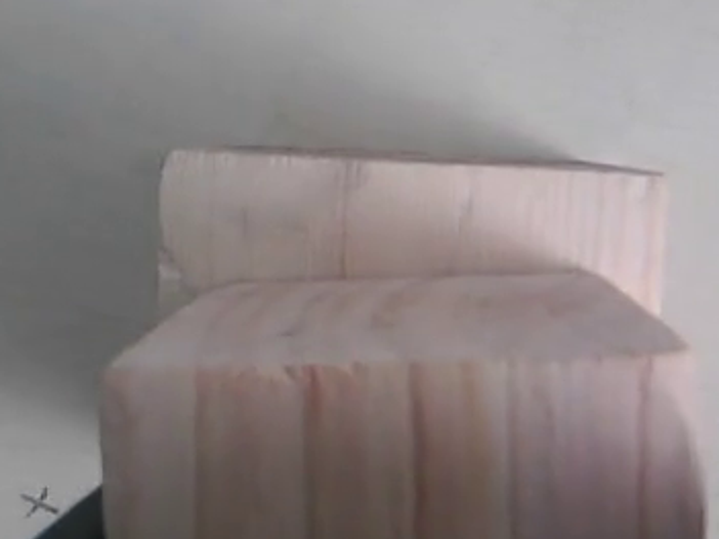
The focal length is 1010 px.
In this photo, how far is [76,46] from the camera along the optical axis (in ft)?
0.76

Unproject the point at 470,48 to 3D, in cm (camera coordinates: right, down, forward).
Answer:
(2.5, -5.0, 22.6)

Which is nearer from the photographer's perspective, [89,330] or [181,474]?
[181,474]

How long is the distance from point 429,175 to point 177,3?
0.339 feet

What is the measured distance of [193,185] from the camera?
153 millimetres

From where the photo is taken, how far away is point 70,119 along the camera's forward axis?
0.770 feet

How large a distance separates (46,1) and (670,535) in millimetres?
189

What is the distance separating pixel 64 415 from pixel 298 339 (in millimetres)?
153

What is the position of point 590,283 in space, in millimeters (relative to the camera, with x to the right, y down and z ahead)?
(33, 2, 140)

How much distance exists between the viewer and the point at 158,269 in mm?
155

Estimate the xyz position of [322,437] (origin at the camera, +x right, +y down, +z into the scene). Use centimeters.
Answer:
(-0.3, 1.6, 9.6)

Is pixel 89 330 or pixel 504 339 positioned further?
pixel 89 330

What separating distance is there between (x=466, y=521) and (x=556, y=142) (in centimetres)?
14.7

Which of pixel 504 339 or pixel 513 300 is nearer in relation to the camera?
pixel 504 339

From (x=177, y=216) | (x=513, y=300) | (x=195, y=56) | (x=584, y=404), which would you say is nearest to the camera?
(x=584, y=404)

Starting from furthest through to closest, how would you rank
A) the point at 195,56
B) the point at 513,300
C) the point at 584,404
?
the point at 195,56, the point at 513,300, the point at 584,404

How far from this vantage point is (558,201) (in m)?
0.15

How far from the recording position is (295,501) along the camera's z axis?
9.6 cm

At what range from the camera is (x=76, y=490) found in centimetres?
24.7

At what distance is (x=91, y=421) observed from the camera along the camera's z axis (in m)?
0.24

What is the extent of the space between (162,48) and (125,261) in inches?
1.94

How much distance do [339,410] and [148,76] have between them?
155 mm

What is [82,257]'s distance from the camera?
9.41 inches
